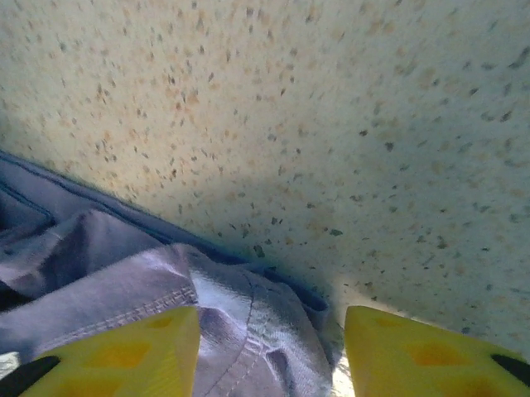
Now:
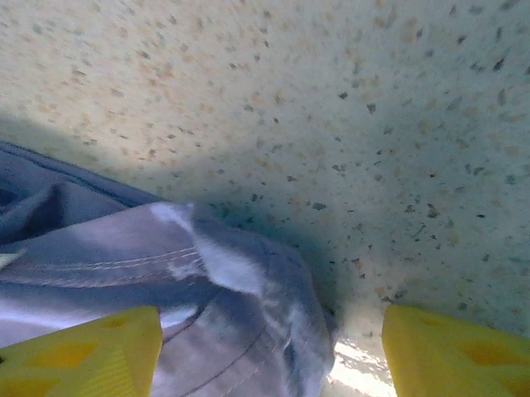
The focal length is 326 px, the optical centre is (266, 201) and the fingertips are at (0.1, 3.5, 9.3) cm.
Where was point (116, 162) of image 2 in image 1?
[137, 179]
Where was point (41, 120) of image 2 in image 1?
[62, 133]
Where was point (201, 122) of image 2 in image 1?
[225, 147]
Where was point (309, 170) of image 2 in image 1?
[328, 199]
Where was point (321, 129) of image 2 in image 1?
[341, 162]
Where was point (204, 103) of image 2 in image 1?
[228, 130]
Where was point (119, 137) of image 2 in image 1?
[142, 156]
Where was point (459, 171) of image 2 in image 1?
[467, 208]
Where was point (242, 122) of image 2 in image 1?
[265, 150]
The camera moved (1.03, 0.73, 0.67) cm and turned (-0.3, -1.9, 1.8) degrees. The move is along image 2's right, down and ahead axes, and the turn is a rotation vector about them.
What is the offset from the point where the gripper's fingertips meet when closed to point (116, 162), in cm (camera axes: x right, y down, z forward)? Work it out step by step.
In image 1: (137, 179)
Lens distortion: small
Without the rotation = (137, 179) rotated by (0.3, 1.9, -1.8) degrees = (149, 181)
Parallax in x = 149 - 116 = 33 px
Pixels from centre = 149 - 266 = -117 px
Depth = (focal length * move right - pixels from centre * move ahead) / parallax = (326 * 1.03 - (-117) * 0.67) / 33 = (335.78 - (-78.39)) / 33 = 414.17 / 33 = 12.6 cm
Right of the camera = (x - centre x) * depth / focal length = (116 - 266) * 12.6 / 326 = -5.8 cm
Down from the camera = (y - centre y) * depth / focal length = (162 - 201) * 12.6 / 326 = -1.5 cm
From the fingertips = (right, down, depth) - fingertips = (-5.8, -1.5, 12.6) - (0.1, 3.5, 9.3) = (-5.9, -5.0, 3.3) cm
Would the fingertips close on that exact spot? no
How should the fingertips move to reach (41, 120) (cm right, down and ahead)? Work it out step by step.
In image 1: (62, 133)
Lens distortion: small
Without the rotation = (62, 133) rotated by (0.3, 1.9, -1.8) degrees = (75, 139)
Parallax in x = 75 - 41 = 34 px
Pixels from centre = 75 - 266 = -191 px
Depth = (focal length * move right - pixels from centre * move ahead) / parallax = (326 * 1.03 - (-191) * 0.67) / 34 = (335.78 - (-127.97)) / 34 = 463.75 / 34 = 13.6 cm
Right of the camera ≈ -9.5 cm
Down from the camera ≈ -3.5 cm
From the fingertips = (right, down, depth) - fingertips = (-9.5, -3.5, 13.6) - (0.1, 3.5, 9.3) = (-9.6, -7.0, 4.3) cm
Would the fingertips close on that exact spot? no
